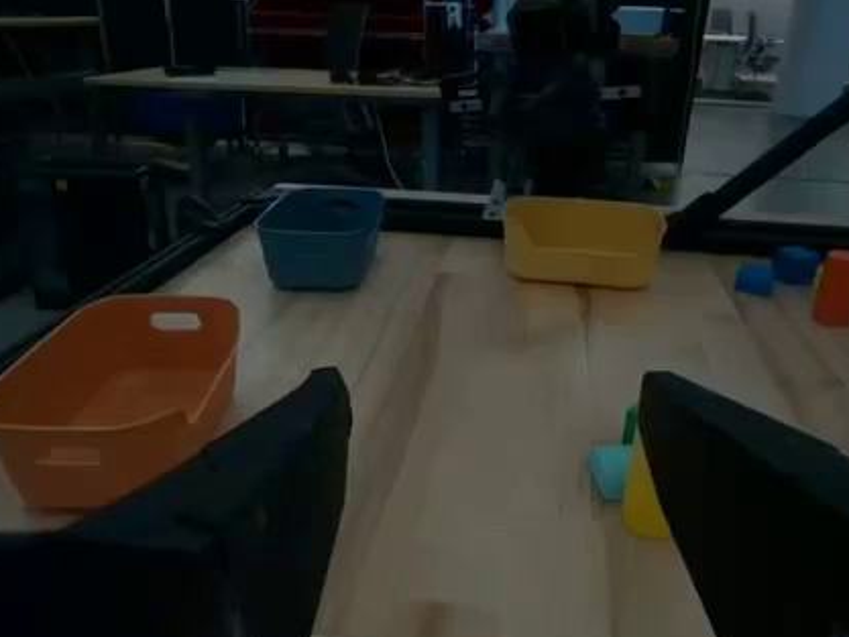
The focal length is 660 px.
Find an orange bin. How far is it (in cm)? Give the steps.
Pixel: (108, 403)
Endpoints: (2, 461), (239, 322)
Apparent span = sqrt((239 - 2)**2 + (461 - 322)**2) = 275 px
Actual span ~ 15.7 cm
Depth = focal length * actual span / apparent span = 660 * 15.7 / 275 = 37.7 cm
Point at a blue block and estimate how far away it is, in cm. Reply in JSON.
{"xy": [756, 273], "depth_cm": 61.9}
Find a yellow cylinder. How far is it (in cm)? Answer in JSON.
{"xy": [642, 515], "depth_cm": 32.5}
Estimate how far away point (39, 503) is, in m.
0.33
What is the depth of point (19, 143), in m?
3.15
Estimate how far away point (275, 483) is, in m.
0.07
